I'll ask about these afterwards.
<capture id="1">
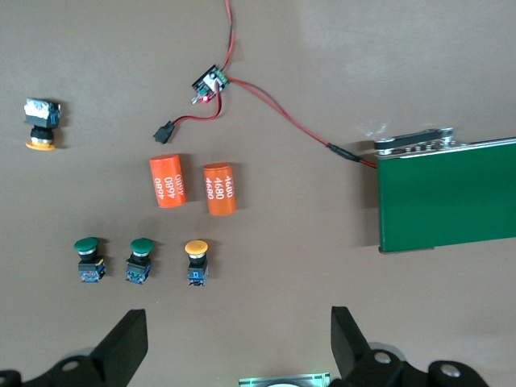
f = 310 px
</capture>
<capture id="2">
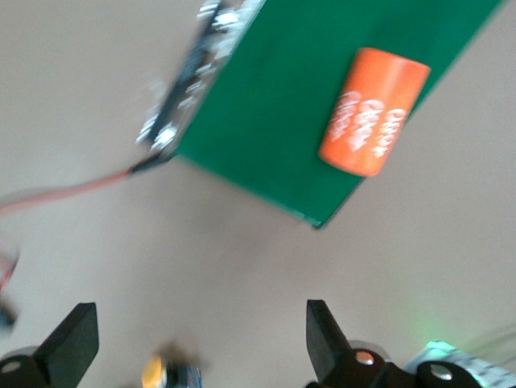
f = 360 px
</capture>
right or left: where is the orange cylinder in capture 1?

Left.

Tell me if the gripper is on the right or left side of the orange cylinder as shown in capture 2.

Left.

